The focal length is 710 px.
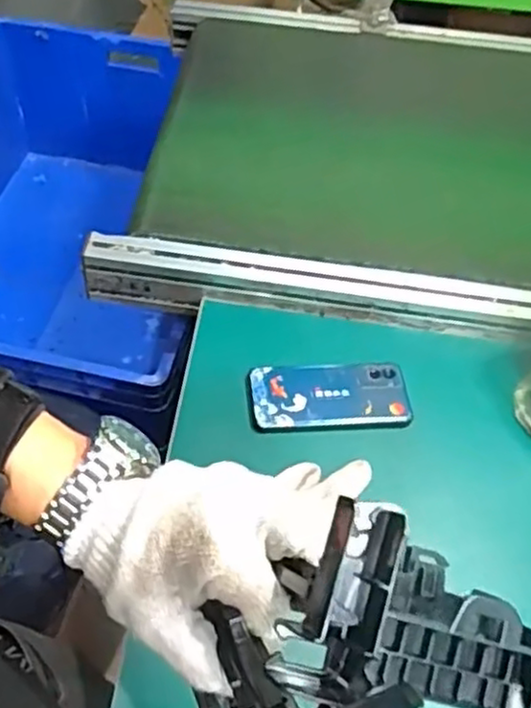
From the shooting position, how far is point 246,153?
0.93 metres

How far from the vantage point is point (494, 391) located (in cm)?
80.7

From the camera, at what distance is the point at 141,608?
0.35m

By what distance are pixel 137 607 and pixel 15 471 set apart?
9.5 cm

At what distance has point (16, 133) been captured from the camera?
1.52m

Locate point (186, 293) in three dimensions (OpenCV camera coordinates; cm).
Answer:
(-9.6, -7.1, 81.8)

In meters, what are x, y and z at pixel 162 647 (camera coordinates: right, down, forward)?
(-0.053, 0.144, 0.347)

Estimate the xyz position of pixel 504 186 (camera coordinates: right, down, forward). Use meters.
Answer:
(0.317, -0.228, 0.995)

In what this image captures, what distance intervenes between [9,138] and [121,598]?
4.661 feet

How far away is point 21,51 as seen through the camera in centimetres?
140.2

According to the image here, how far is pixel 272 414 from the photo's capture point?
72.6cm

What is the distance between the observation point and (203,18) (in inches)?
44.58

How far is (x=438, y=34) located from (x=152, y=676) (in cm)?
103.2

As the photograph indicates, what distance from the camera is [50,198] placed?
5.225 feet

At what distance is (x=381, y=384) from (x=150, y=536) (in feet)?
1.49

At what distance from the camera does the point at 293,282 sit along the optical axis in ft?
2.66
